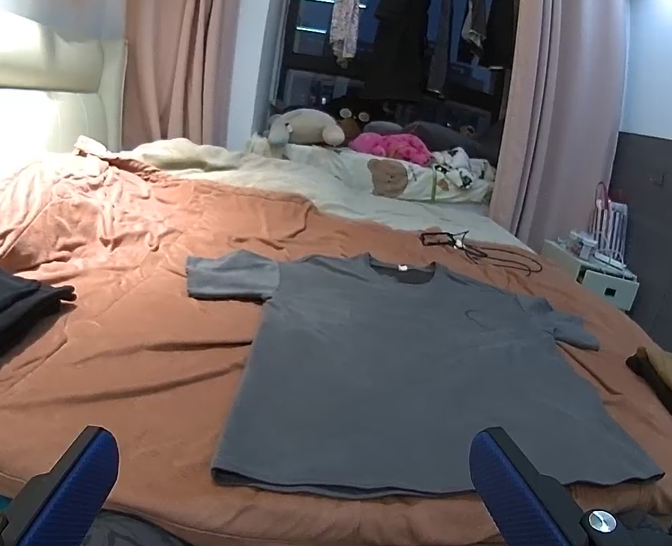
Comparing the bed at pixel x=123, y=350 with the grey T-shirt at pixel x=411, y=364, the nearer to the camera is the bed.
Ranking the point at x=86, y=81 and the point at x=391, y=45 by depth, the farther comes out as the point at x=391, y=45.
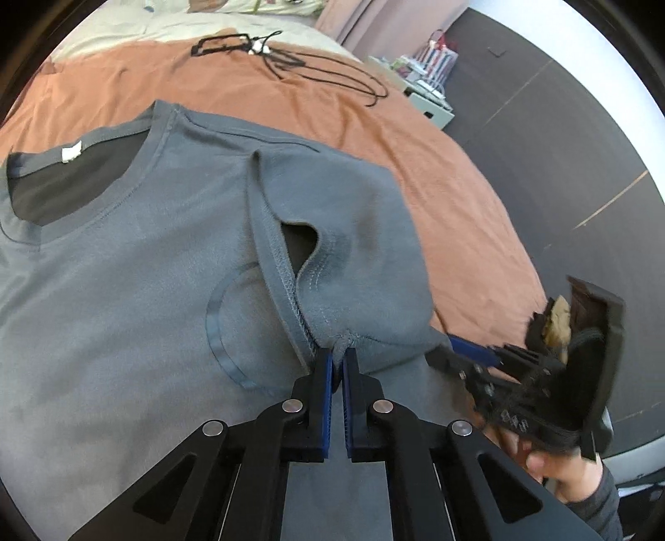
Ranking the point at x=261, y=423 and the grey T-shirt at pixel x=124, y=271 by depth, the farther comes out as the grey T-shirt at pixel x=124, y=271.
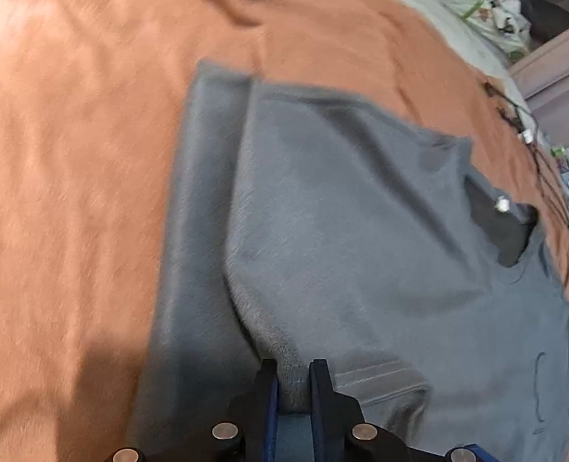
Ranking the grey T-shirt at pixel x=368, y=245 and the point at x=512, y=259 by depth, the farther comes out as the point at x=512, y=259.
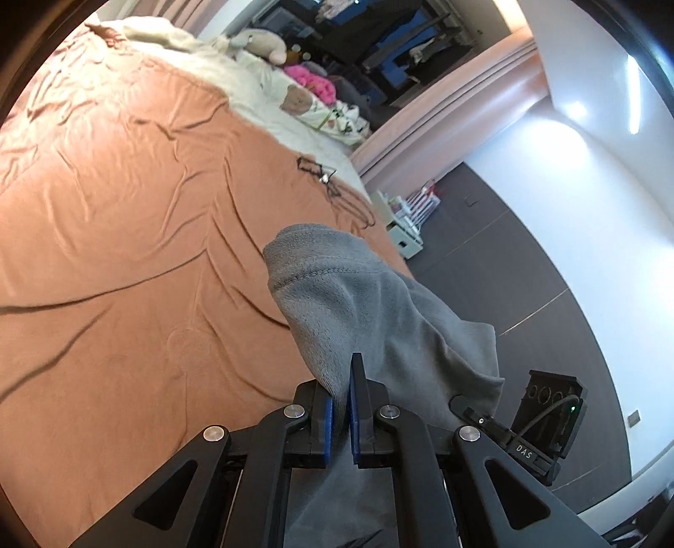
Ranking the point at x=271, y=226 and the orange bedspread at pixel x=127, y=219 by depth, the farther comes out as the point at x=271, y=226.
